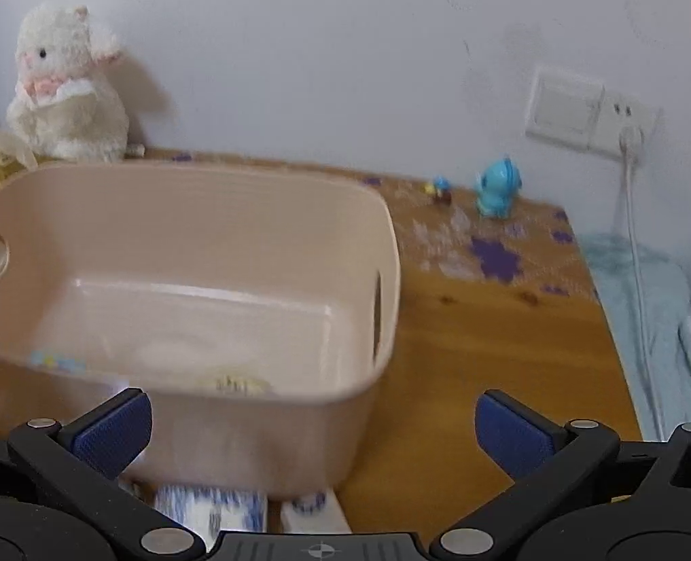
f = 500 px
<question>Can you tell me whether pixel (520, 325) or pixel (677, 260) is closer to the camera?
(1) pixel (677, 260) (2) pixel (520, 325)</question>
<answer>(2)</answer>
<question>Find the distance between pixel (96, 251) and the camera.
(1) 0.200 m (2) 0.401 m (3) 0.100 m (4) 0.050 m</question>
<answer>(2)</answer>
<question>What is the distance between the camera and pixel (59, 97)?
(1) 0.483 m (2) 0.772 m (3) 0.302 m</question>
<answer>(1)</answer>
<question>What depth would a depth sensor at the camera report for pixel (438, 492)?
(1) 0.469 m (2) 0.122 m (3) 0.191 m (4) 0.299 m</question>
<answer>(4)</answer>
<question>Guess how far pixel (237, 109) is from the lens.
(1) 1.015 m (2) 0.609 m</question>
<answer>(2)</answer>
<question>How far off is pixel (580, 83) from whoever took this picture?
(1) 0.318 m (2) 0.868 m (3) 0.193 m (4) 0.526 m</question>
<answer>(4)</answer>
